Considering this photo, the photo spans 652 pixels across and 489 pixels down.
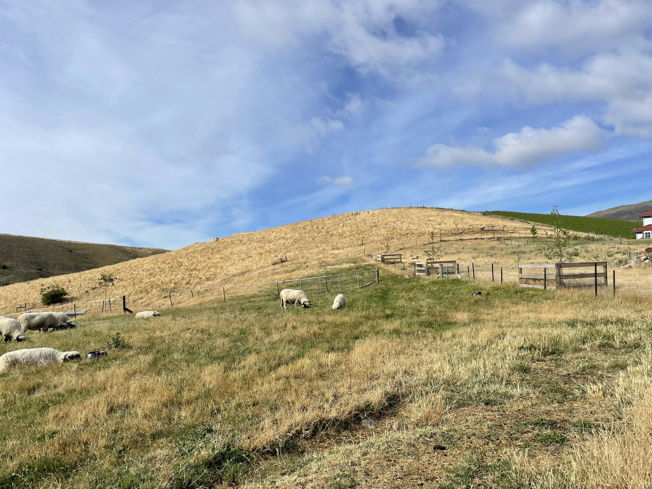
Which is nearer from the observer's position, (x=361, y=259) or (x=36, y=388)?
(x=36, y=388)

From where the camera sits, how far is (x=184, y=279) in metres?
55.3

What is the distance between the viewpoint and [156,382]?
24.8 feet

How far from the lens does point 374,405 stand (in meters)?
6.01

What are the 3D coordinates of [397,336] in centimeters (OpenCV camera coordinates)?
(218, 282, 1073)

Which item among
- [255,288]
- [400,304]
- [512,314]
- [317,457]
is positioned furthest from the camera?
[255,288]

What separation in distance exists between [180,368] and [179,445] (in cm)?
410

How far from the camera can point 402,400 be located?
6.27 meters

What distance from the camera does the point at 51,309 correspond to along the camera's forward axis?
43.9 m

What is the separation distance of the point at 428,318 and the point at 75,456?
37.2 ft

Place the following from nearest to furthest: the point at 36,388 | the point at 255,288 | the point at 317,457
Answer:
1. the point at 317,457
2. the point at 36,388
3. the point at 255,288

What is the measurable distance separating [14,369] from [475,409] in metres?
11.6

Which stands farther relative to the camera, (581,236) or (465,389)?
(581,236)

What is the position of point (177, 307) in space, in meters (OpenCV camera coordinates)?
(-13.70, 5.79, 32.25)

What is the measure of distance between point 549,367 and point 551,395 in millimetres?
1652

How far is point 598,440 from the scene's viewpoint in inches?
156

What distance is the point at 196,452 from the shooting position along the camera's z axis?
15.3 feet

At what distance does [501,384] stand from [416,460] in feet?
9.56

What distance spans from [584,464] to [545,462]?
467 millimetres

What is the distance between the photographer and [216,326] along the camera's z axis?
1462 cm

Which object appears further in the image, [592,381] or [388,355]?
[388,355]

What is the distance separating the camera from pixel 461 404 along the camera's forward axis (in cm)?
578

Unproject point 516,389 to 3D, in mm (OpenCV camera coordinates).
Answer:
(3266, 2494, 6016)
